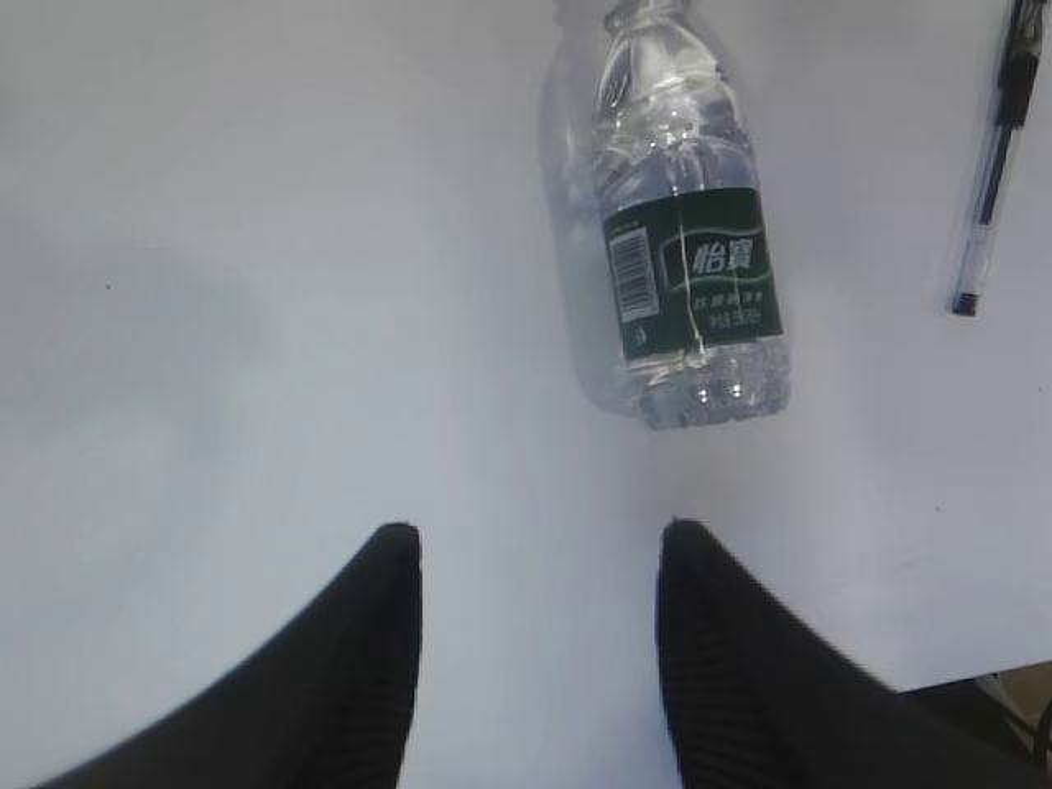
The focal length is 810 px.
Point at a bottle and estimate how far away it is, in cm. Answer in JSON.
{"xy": [674, 168], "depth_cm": 28.6}
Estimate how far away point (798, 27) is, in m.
0.346
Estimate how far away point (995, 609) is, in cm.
34.2
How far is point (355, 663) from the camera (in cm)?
8.2
